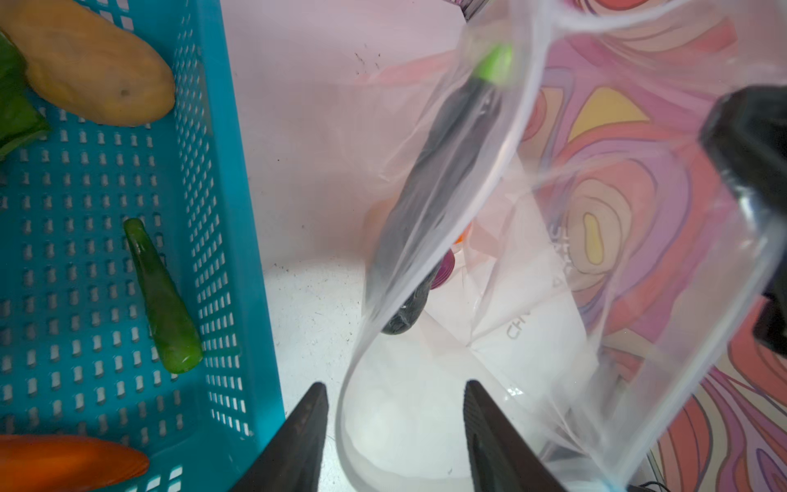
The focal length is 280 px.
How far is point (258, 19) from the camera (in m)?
0.305
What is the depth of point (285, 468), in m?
0.065
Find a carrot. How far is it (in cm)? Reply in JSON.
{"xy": [88, 462], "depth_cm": 15.2}
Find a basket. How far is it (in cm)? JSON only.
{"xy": [86, 380], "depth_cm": 17.1}
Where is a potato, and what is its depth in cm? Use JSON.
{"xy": [96, 70], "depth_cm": 17.4}
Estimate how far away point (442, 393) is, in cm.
30.9
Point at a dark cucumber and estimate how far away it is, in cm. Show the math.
Location: (173, 329)
Endpoints: (131, 219), (188, 370)
Span in pixels = sqrt((188 - 131)**2 + (370 - 219)**2) = 161 px
Physical span ~ 10.3 cm
Depth = focal length * physical span / span in pixels = 280 * 10.3 / 161 = 17.9 cm
